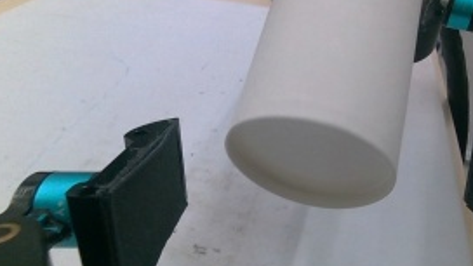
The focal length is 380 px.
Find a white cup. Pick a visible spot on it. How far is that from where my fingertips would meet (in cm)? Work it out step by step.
Where the fingertips would meet: at (324, 162), depth ≈ 11.4 cm
White cup: at (313, 139), depth ≈ 10.9 cm
Ahead = object depth − fingertip depth = 10.9 − 11.4 = -0.5 cm
Right of the fingertips ≈ -0.3 cm
Down from the fingertips ≈ -0.7 cm
Distance = √(ahead² + right² + down²) = √((-0.5)² + (-0.3)² + (-0.7)²) = 0.9 cm
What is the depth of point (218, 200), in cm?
25.1
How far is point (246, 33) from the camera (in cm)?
44.8
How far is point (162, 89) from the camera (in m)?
0.345
